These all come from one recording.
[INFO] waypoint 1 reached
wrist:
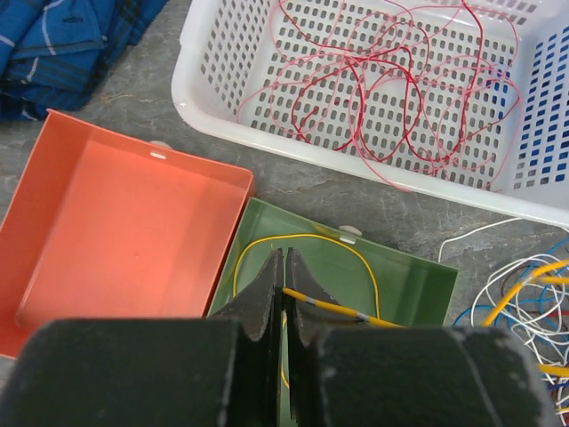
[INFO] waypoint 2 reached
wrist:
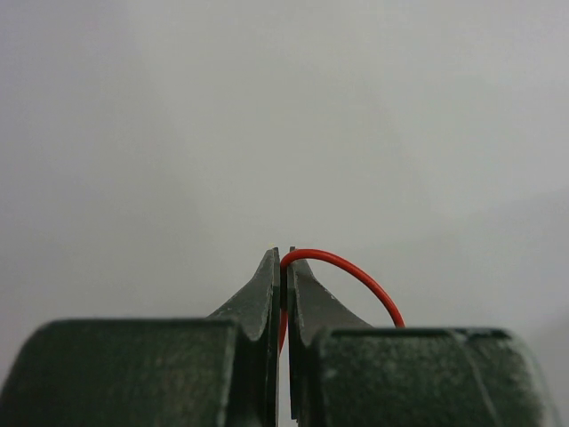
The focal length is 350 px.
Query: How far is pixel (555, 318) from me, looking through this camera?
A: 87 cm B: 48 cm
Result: B
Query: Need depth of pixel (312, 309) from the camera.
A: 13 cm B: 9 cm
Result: B
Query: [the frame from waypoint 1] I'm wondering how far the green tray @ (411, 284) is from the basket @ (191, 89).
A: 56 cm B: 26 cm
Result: B
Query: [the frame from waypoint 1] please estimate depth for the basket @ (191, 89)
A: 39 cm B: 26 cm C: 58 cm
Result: B
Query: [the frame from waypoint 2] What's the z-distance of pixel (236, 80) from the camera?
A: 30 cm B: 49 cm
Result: A
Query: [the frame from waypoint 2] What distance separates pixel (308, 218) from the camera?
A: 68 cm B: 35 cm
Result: B
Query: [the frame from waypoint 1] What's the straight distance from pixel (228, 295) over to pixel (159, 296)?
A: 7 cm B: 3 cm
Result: A
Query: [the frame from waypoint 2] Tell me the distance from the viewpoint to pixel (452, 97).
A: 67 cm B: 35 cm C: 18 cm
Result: B
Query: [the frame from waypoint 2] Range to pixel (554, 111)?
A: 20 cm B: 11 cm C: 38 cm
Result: C
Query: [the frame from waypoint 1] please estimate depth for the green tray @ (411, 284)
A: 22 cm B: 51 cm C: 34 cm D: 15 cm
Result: C
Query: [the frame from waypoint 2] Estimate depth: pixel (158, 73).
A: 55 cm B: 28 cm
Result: B
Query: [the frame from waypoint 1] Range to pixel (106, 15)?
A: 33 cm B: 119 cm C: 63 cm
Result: A
